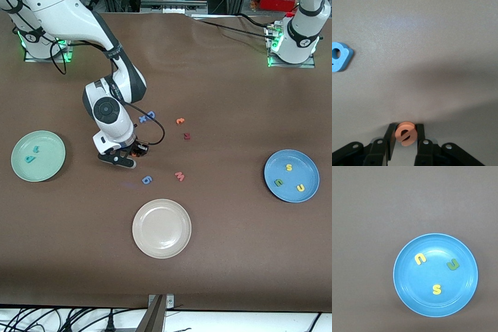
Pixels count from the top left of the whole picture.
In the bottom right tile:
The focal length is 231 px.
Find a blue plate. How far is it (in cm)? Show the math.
Pixel: (408, 285)
Edge pixels: (393, 275), (478, 275)
Size in pixels = 478 - 393 = 85 px
True size ≈ 19.7 cm
Depth = focal length × true size / size in pixels = 231 × 19.7 / 85 = 53.5 cm
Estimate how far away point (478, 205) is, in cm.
53.6
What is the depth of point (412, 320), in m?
0.575
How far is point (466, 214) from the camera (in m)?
0.538
